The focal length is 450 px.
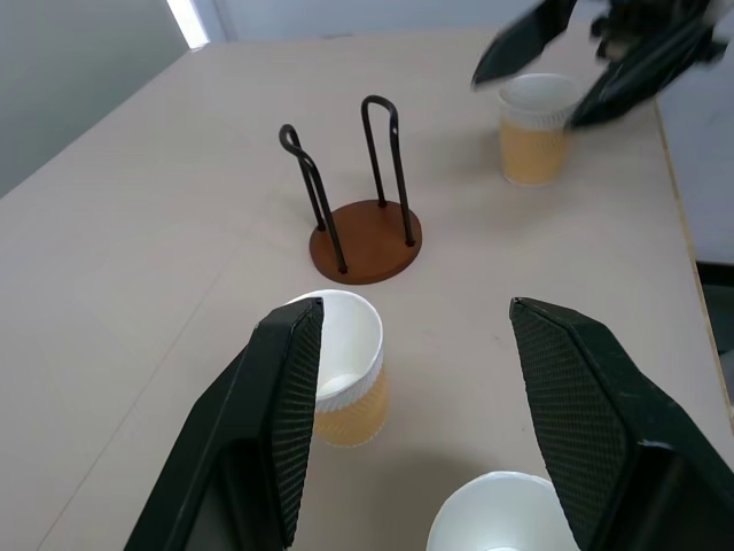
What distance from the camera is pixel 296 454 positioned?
2.90 inches

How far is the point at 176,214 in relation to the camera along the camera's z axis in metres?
0.490

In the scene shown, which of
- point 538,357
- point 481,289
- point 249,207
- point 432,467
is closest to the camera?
point 538,357

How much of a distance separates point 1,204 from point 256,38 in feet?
1.876

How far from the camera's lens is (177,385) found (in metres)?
0.344

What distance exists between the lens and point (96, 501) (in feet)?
0.973

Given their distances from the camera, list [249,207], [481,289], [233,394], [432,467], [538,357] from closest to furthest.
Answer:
[233,394], [538,357], [432,467], [481,289], [249,207]

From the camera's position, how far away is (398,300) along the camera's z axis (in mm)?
362

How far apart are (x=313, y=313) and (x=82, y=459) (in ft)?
1.053

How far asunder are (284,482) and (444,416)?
24.2 centimetres

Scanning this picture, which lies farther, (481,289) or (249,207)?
(249,207)

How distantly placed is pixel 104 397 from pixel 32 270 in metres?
0.218

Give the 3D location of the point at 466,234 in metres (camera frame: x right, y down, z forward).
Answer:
(0.086, -0.037, 0.394)

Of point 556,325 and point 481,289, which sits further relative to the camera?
point 481,289

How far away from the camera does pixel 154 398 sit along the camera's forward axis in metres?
0.340

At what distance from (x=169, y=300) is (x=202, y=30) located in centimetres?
73.0

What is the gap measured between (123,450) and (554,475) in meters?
0.325

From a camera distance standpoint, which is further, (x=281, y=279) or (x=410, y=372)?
(x=281, y=279)

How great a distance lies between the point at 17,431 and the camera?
0.344 m

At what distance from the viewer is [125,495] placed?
29.6 centimetres

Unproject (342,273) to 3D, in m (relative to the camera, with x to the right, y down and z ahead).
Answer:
(-0.021, -0.003, 0.384)

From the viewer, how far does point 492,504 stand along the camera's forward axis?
19.7cm

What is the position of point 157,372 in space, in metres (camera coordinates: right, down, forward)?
(-0.165, 0.075, 0.355)
